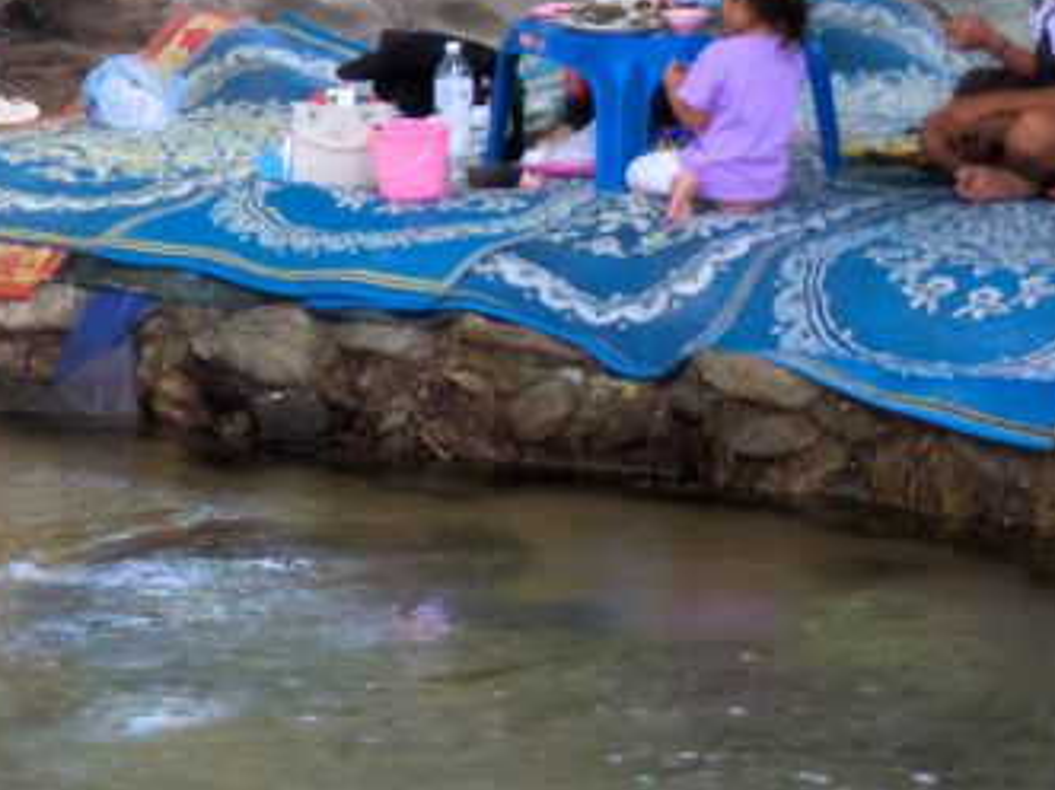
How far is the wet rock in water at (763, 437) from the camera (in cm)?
639.1
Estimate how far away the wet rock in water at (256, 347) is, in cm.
702.7
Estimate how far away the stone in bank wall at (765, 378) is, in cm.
633.2
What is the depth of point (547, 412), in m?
6.660
